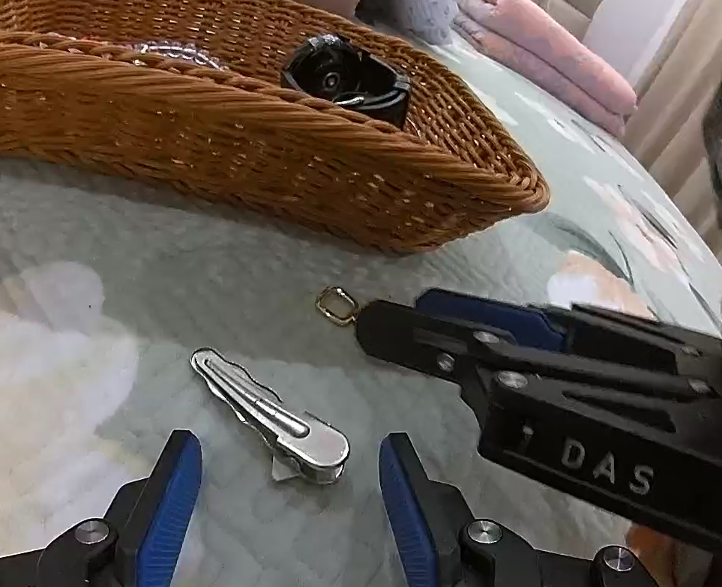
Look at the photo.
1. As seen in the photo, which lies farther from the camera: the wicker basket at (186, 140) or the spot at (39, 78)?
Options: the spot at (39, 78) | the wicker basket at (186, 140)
the wicker basket at (186, 140)
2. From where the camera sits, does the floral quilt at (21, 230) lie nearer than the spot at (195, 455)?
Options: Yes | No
No
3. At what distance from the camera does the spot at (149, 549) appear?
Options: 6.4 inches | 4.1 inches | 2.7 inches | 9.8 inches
2.7 inches
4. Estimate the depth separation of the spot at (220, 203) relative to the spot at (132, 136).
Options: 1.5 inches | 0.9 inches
1.5 inches
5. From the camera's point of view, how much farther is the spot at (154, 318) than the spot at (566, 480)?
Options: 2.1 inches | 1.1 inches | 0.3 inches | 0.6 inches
2.1 inches
